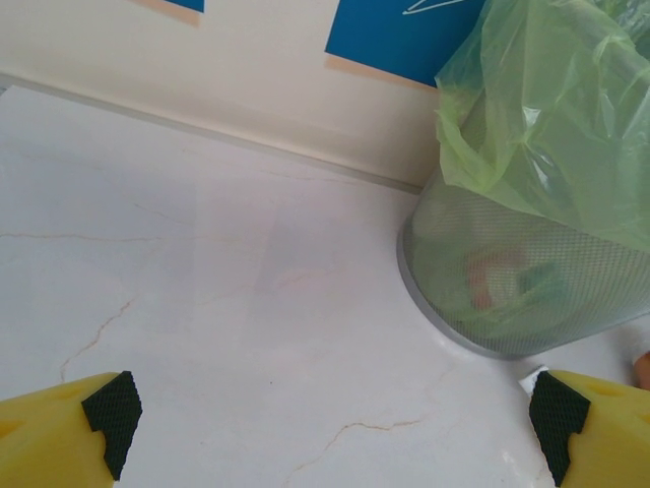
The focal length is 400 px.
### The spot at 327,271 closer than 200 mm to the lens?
no

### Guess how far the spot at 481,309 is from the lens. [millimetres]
355 mm

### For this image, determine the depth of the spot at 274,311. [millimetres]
370 mm

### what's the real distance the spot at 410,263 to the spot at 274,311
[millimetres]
150 mm

